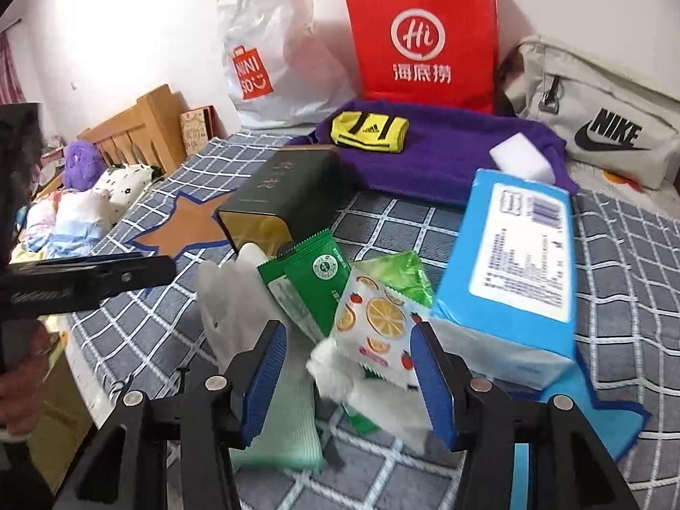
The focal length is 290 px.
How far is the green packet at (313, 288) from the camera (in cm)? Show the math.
Actual size: about 4.9 cm
Opposite edges: (282, 307), (350, 267)
Size in pixels = sqrt((350 - 282)^2 + (307 - 267)^2) = 79 px
Distance = focal length * actual size / size in pixels = 290 * 4.9 / 79 = 18.0 cm
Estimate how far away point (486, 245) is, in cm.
17.0
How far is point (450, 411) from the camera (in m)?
0.068
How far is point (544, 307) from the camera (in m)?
0.133
